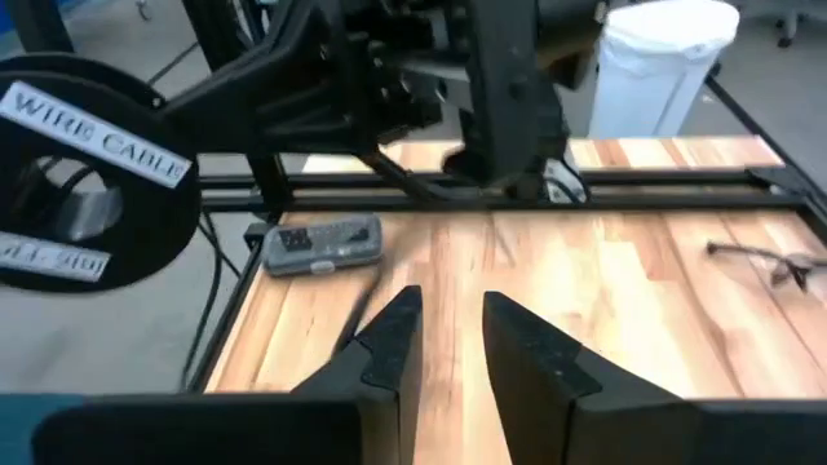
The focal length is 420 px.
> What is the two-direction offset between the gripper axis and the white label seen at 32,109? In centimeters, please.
10.6 centimeters left; 4.9 centimeters up
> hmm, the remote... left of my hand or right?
Left
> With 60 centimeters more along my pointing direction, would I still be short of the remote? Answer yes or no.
No
